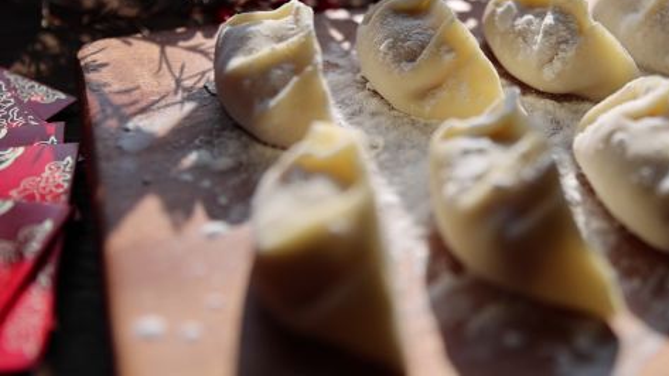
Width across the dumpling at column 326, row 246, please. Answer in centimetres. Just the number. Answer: 3.6
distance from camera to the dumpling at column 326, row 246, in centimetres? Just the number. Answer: 36.5
